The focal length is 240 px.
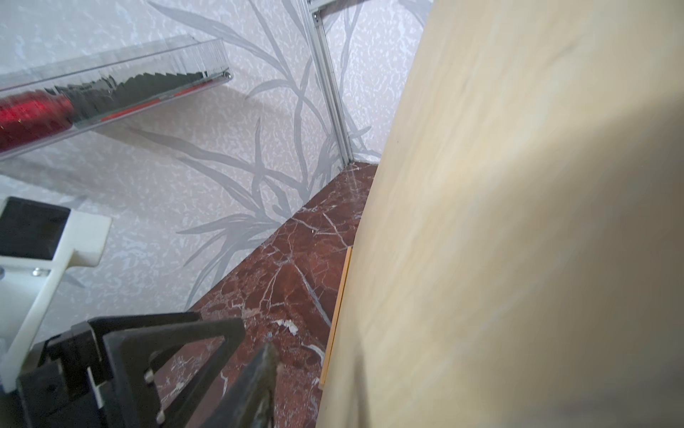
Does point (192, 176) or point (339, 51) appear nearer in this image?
point (192, 176)

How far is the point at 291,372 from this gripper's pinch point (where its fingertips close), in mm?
290

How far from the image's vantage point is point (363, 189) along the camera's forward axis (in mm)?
627

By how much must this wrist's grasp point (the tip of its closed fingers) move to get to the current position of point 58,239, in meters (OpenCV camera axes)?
(-0.166, -0.038, 0.048)

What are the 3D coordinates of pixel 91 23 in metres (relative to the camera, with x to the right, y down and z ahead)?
(-0.365, -0.269, 0.361)

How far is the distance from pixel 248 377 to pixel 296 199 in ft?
2.119

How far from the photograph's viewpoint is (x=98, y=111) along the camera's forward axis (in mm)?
315

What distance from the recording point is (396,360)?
8.9cm

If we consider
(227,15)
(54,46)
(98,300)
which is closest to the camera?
(54,46)

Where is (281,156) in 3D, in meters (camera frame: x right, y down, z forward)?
(-0.140, -0.147, 0.641)

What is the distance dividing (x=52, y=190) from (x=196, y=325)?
41.6 cm

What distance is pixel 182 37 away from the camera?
0.434m

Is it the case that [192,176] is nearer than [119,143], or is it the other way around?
[119,143]

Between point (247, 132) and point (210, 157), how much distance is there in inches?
3.97

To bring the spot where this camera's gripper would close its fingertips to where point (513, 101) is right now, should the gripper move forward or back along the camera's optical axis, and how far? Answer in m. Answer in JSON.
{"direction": "back", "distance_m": 0.043}

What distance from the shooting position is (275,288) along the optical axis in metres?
0.460

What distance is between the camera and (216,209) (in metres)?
0.548

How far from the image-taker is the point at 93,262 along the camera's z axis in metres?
0.154

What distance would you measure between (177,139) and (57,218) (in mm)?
377

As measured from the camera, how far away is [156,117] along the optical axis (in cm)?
43.9

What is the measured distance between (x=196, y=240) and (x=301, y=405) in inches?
15.32

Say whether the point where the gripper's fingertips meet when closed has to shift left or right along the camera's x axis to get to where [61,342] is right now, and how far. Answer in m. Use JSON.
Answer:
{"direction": "left", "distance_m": 0.164}

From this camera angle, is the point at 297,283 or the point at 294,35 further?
the point at 294,35

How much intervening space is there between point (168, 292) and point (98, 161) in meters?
0.266

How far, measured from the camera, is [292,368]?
0.338m

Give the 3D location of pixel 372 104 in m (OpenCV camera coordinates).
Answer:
(0.102, -0.279, 0.646)

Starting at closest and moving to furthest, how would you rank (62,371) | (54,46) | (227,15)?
1. (62,371)
2. (54,46)
3. (227,15)
